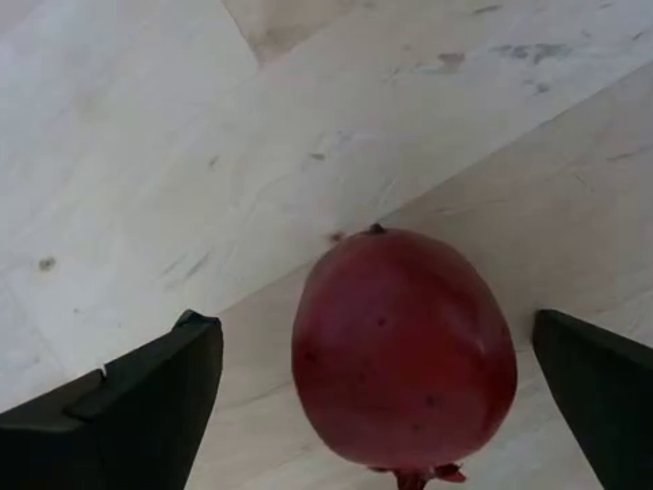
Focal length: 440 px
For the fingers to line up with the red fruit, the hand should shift 0.1 cm to the right.
